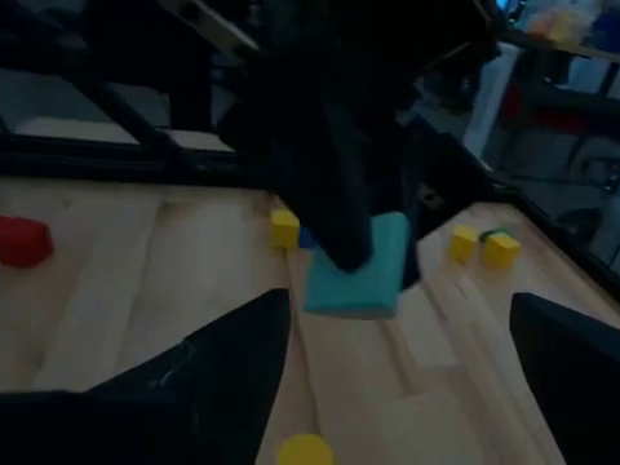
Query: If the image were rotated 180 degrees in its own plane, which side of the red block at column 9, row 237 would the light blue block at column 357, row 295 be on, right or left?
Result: Left.
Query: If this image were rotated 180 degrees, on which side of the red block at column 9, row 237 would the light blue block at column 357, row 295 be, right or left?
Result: Left.
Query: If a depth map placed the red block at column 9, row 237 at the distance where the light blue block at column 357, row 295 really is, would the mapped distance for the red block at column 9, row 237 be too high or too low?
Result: Too low.
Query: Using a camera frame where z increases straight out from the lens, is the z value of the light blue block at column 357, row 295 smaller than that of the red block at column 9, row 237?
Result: Yes.
